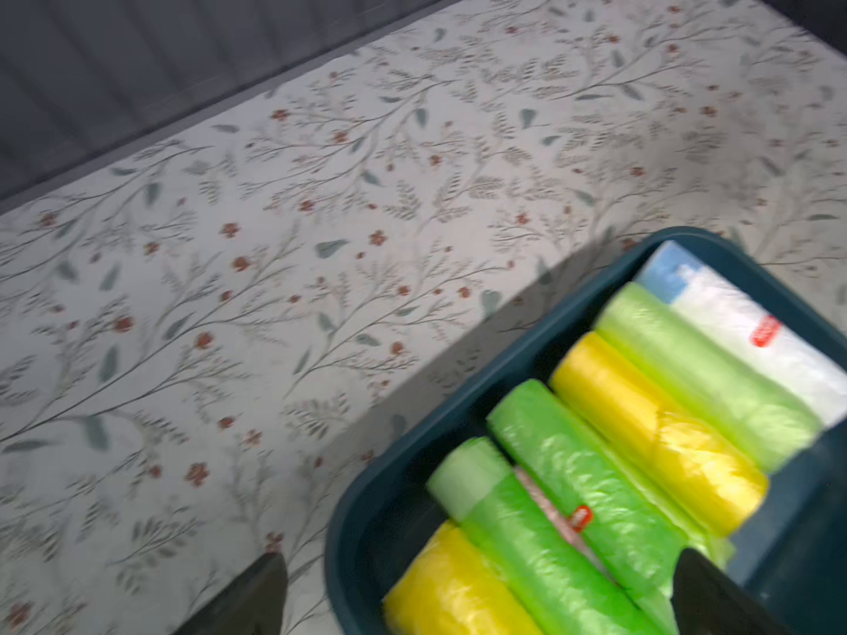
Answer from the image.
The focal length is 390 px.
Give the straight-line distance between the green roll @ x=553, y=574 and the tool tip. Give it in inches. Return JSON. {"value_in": 5.0}
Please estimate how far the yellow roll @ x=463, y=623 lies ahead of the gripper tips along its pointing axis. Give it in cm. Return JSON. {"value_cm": 5.0}
